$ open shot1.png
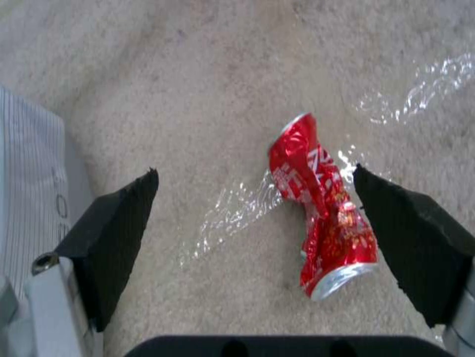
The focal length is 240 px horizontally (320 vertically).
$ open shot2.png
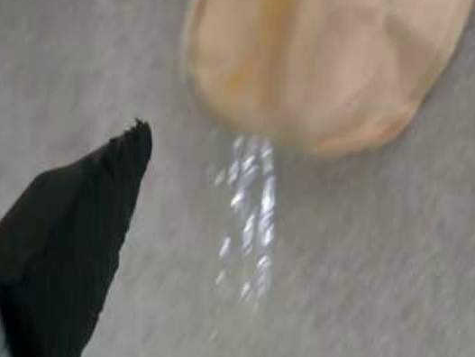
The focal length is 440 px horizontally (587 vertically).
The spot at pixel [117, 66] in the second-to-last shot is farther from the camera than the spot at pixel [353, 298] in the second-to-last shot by 179 mm.
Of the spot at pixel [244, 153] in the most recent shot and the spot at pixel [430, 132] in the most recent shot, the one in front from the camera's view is the spot at pixel [430, 132] in the most recent shot.
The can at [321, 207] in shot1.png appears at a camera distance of 202 mm.
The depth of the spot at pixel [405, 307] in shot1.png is 192 mm.
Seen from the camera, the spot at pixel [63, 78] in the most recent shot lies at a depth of 293 mm.
